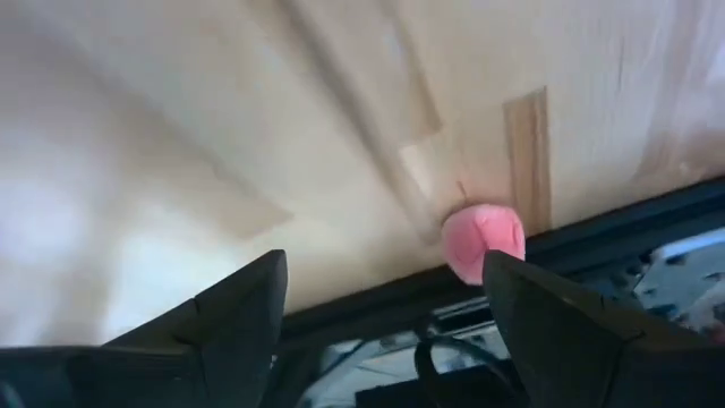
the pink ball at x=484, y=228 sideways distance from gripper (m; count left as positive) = -0.034
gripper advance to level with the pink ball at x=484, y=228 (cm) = 2.8
